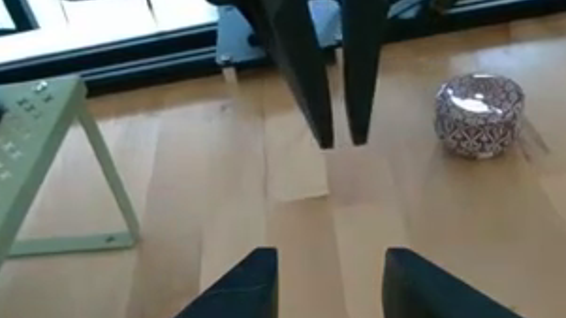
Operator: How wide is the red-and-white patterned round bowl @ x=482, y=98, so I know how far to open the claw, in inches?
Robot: 2.2
